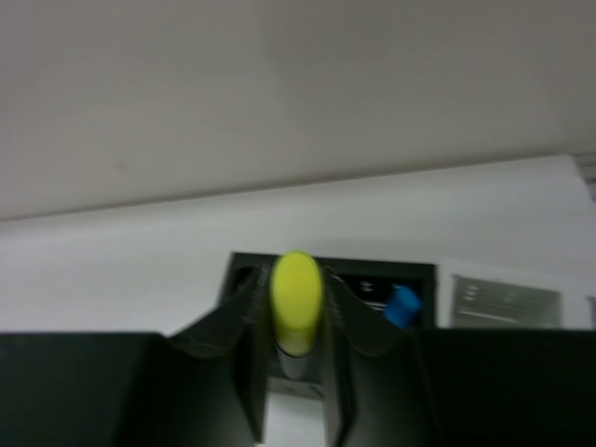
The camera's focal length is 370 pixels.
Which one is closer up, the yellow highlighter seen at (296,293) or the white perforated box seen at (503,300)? The yellow highlighter.
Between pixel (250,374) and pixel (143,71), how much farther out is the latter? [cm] 33.0 centimetres.
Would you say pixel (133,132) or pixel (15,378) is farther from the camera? Pixel (133,132).
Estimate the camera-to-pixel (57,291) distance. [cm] 55.0 centimetres.
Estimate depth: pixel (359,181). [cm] 52.9 centimetres.
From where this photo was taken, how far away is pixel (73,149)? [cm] 50.9 centimetres.
